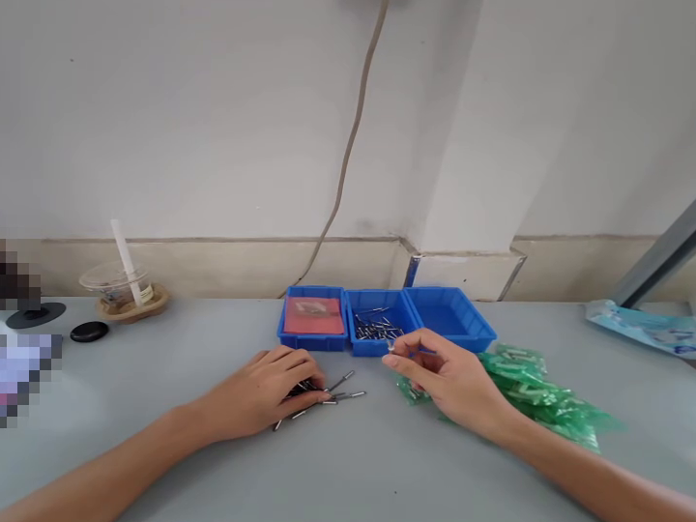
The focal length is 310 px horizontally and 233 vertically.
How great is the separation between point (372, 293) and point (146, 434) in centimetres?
38.7

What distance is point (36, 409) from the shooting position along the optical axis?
0.371m

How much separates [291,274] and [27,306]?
473mm

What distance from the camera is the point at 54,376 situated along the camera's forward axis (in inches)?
15.80

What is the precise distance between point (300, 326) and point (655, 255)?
1.866 ft

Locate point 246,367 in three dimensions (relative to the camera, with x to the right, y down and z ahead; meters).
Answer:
(-0.120, 0.168, 0.339)

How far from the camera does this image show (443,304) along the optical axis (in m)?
0.556

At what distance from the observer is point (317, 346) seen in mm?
428

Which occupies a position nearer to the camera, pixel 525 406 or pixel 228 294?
pixel 525 406

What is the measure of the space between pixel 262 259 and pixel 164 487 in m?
0.456

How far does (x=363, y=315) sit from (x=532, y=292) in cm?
41.1

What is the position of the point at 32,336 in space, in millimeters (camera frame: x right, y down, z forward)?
(-474, 151, 398)

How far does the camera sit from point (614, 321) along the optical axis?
52.3cm

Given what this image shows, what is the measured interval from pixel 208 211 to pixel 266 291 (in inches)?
10.16

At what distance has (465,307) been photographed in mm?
509

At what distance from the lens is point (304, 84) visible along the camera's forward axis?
43.9 cm

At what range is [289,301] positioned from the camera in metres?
0.478

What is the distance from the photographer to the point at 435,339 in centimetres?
33.4

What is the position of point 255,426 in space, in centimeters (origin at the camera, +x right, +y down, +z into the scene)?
(-9.4, 22.6, 29.0)
